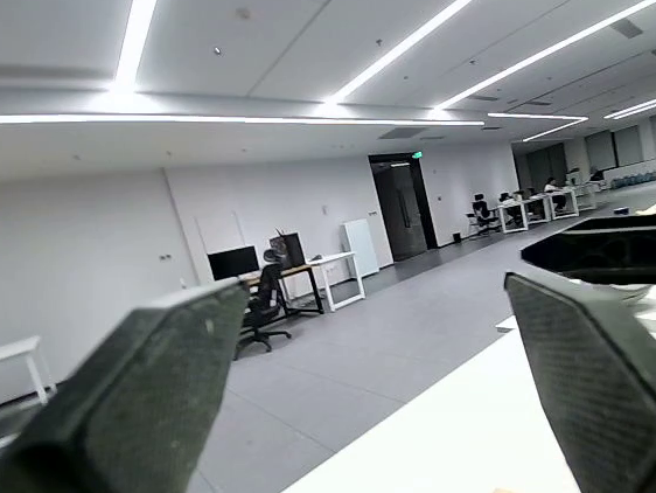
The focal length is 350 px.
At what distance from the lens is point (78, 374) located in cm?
6.1

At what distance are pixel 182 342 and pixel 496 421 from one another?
0.454 meters

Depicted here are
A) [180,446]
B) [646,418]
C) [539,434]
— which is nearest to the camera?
[646,418]

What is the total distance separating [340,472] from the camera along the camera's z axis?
38.7 cm

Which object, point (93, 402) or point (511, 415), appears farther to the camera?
point (511, 415)

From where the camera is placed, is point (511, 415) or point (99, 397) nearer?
point (99, 397)

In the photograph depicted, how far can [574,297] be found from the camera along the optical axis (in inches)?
2.48

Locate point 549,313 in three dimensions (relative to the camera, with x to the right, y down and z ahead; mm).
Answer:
(45, 14, 69)

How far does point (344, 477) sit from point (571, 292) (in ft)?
1.318

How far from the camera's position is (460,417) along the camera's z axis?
16.84 inches

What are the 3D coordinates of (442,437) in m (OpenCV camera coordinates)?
(0.138, 0.230, 0.403)

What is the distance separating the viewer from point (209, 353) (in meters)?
0.075

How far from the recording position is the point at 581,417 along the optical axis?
5.8cm

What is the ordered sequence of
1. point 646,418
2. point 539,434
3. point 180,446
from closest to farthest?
1. point 646,418
2. point 180,446
3. point 539,434

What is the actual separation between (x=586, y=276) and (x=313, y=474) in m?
0.374

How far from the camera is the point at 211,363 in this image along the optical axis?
2.97 inches

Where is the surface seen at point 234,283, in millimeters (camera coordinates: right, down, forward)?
(-24, 9, 90)

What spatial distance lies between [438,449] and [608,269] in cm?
33.1

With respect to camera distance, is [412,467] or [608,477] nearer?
[608,477]

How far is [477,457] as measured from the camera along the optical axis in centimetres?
36.0

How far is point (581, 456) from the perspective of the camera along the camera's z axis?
0.191ft

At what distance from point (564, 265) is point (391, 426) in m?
0.370

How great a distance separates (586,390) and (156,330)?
3.00 inches
